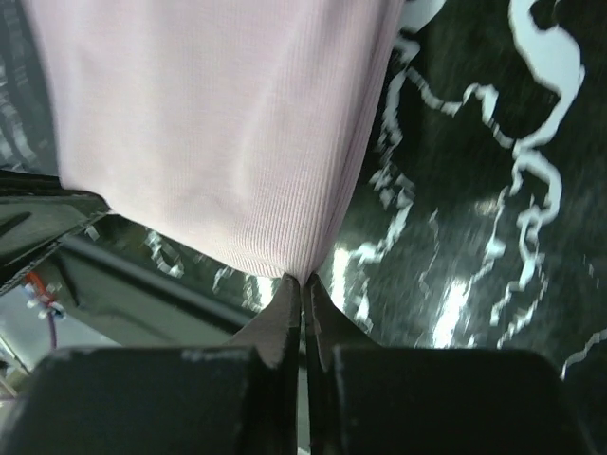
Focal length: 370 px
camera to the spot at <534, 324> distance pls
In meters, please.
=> 0.159 meters.
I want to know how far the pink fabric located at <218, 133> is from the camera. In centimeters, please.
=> 15.9 centimeters.
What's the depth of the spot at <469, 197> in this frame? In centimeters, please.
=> 14.3 centimeters.
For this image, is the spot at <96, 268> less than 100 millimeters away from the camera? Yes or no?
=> No.
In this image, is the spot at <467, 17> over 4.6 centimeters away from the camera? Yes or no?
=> Yes.
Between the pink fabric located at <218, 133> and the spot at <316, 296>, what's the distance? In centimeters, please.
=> 8.7 centimeters.
